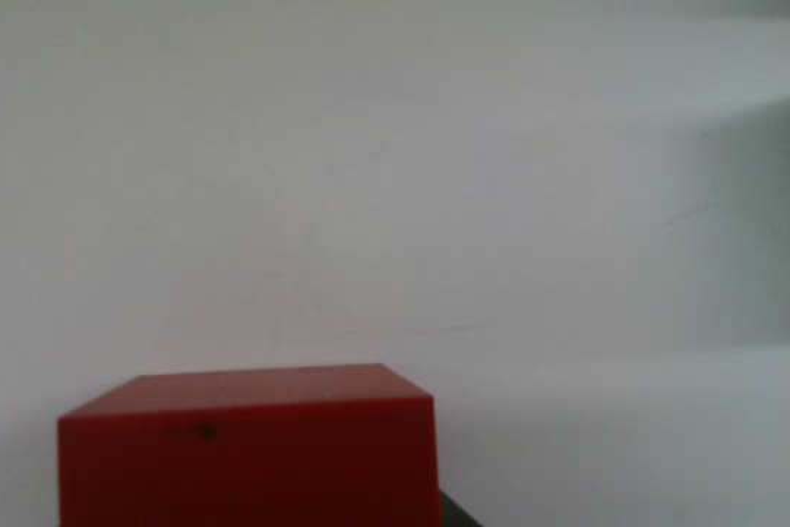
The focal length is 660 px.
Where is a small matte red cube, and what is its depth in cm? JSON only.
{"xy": [245, 448], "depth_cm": 8.4}
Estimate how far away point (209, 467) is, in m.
0.083
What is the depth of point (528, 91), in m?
0.119
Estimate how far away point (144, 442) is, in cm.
8.3
